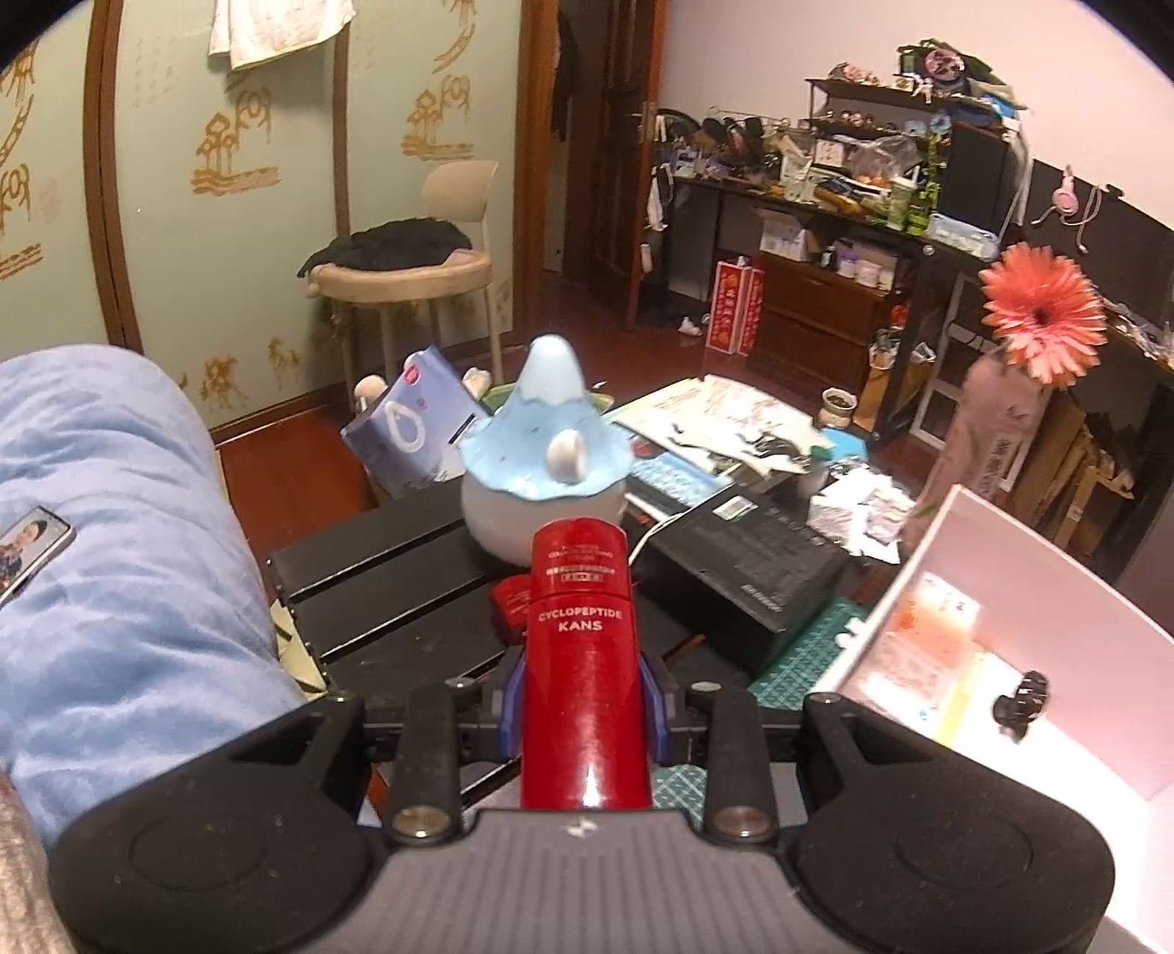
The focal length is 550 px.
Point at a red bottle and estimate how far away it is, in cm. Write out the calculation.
Location: (582, 660)
Endpoints: (524, 664), (643, 664)
Size in pixels = 643 − 524 = 119 px
Actual size ≈ 2.9 cm
Distance = focal length × actual size ÷ size in pixels = 550 × 2.9 ÷ 119 = 13.4 cm
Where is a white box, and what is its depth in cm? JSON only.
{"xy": [1028, 601], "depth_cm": 25.3}
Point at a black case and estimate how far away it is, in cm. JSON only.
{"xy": [748, 565], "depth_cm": 31.0}
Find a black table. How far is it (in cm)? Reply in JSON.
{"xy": [396, 587], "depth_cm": 33.9}
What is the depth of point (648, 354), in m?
2.03
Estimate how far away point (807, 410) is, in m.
1.73
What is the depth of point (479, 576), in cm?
35.2
